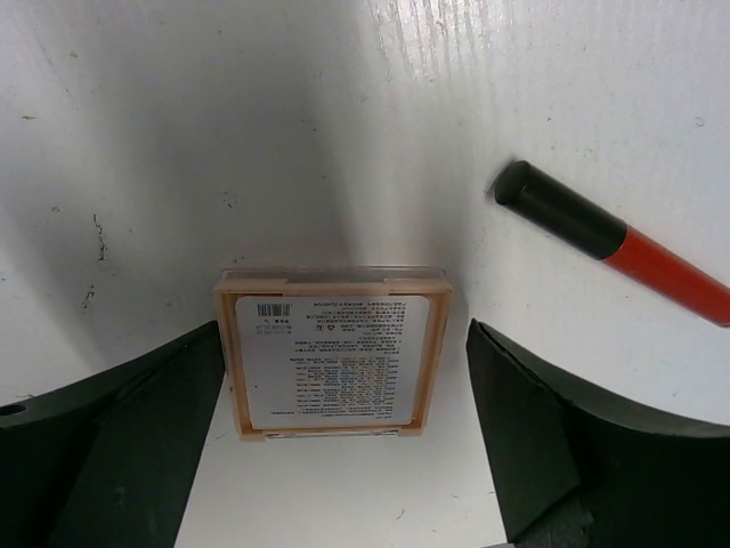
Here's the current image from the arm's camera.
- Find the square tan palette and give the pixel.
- <333, 351>
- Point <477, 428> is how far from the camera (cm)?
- 19.1 centimetres
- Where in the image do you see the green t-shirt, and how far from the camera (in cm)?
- green t-shirt not found
